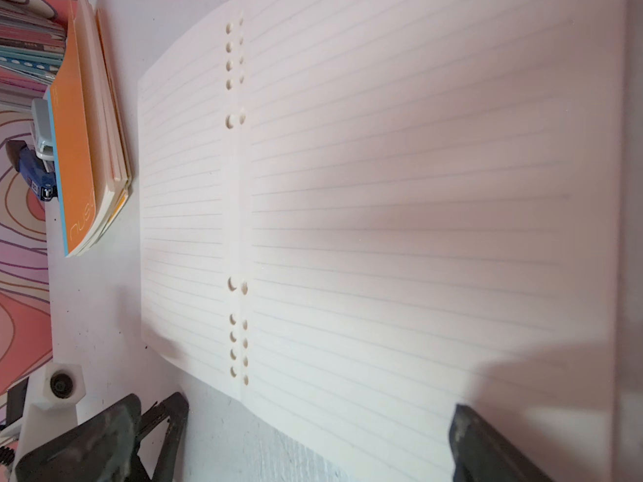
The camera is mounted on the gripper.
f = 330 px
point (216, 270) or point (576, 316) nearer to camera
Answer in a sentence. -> Of the two, point (216, 270) and point (576, 316), the one nearest the camera is point (576, 316).
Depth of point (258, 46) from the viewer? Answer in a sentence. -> The estimated depth of point (258, 46) from the camera is 167 millimeters.
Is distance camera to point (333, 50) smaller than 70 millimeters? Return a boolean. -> false
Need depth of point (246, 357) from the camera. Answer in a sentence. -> The scene depth at point (246, 357) is 183 millimeters.
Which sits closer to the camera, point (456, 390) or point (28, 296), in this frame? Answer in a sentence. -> The nearer to the camera, of point (456, 390) and point (28, 296), is point (456, 390).
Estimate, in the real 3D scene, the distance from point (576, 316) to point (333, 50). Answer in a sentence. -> The estimated distance from point (333, 50) to point (576, 316) is 119 millimeters.
